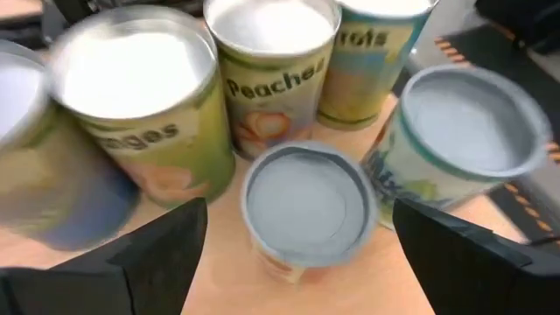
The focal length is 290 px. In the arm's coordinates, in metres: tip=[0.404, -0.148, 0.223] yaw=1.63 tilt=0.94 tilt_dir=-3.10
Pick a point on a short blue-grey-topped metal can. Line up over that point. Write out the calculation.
Short blue-grey-topped metal can: at (306, 206)
Spot straight below the gripper: (299, 229)
Gap right in the picture ≈ 0.005 m
Gap up in the picture ≈ 0.011 m
Picture right, in the arm's axes = (cos(yaw), sin(yaw)) = (cos(1.63), sin(1.63)) = (-0.059, 0.998)
Picture up, in the arm's axes = (-sin(yaw), cos(yaw)) = (-0.998, -0.059)
Move = gap right × picture right + gap up × picture up = 0.005 × (-0.059, 0.998) + 0.011 × (-0.998, -0.059) = (-0.011, 0.004) m
New position = tip + move = (0.404, -0.148) + (-0.011, 0.004) = (0.393, -0.144) m
Distance to move = √((-0.011)² + 0.004²) = 0.012 m
Already lined up (within 0.02 m)? 0.012 < 0.02, so yes
